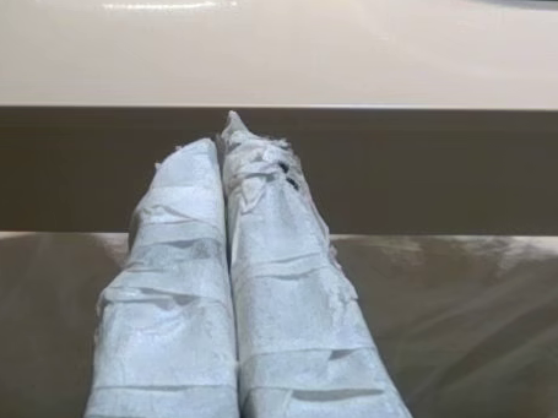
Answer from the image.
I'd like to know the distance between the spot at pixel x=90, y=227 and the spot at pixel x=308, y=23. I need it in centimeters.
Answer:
17.3 centimeters
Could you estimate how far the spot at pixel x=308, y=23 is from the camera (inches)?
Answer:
18.2 inches
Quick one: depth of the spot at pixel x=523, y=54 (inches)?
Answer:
17.9 inches
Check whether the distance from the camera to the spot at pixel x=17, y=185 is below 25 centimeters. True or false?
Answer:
false
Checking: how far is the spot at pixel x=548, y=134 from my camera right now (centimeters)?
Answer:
42.4 centimeters
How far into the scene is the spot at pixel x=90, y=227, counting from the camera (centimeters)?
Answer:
44.5 centimeters
